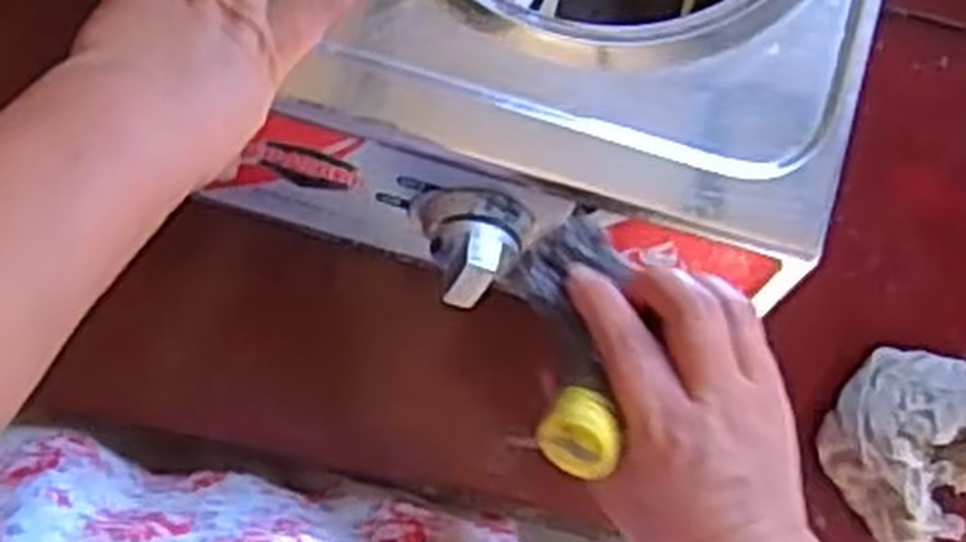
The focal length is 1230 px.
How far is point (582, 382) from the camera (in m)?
0.489
